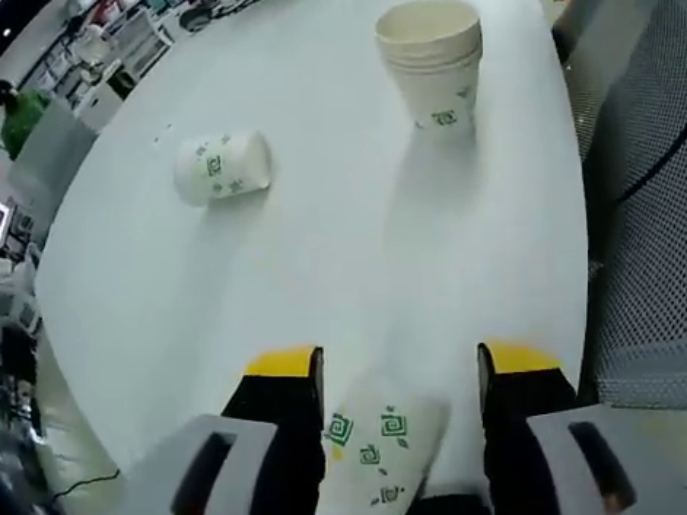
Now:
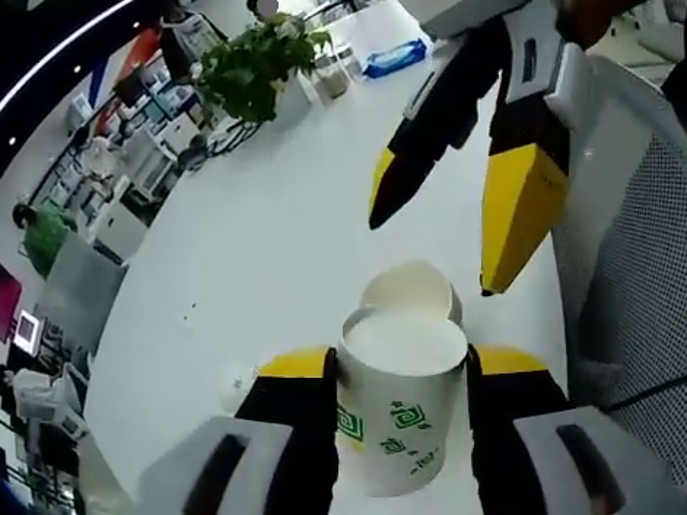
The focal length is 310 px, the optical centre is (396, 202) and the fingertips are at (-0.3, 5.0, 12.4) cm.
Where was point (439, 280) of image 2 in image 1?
[469, 13]
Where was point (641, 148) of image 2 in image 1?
[650, 7]
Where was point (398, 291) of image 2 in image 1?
[421, 27]
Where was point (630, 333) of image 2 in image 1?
[635, 137]
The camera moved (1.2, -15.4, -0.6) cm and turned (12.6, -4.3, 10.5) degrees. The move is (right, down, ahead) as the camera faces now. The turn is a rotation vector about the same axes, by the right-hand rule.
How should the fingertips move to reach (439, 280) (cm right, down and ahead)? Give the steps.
Match in image 1: (469, 13)
Lens distortion: too large to triangulate
Depth by eye ≈ 21.1 cm
Right of the camera ≈ 3.0 cm
Down from the camera ≈ 5.5 cm
From the fingertips = (right, down, depth) - fingertips = (3.0, 5.5, 21.1) - (-0.3, 5.0, 12.4) = (3.3, 0.5, 8.7) cm
Between the fingers? no
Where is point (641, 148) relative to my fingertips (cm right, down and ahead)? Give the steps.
Match in image 1: (650, 7)
Lens distortion: too large to triangulate
Depth by eye ≈ 21.9 cm
Right of the camera ≈ 22.8 cm
Down from the camera ≈ -5.0 cm
From the fingertips = (right, down, depth) - fingertips = (22.8, -5.0, 21.9) - (-0.3, 5.0, 12.4) = (23.1, -10.0, 9.5) cm
Between the fingers? no
